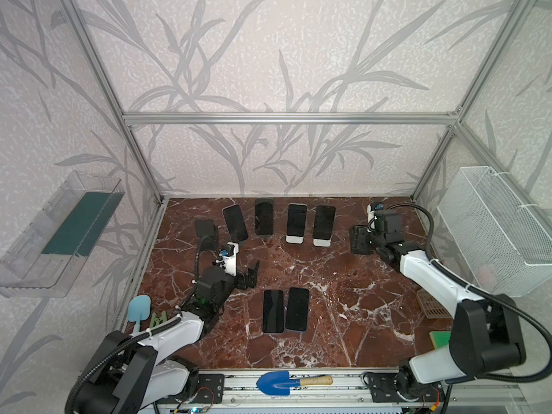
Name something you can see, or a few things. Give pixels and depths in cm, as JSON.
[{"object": "dark phone", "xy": [323, 233], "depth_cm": 105.1}, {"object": "white stand", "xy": [317, 242], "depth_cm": 107.5}]
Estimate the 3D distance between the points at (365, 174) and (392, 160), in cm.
12.2
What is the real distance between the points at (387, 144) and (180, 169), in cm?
87.2
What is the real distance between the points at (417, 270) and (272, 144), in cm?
72.3
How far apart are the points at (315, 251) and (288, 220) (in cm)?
16.5
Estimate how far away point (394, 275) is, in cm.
99.9
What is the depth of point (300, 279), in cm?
98.1
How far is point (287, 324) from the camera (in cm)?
86.8
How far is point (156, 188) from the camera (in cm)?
123.1
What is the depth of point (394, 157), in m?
1.143
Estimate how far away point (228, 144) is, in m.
1.079
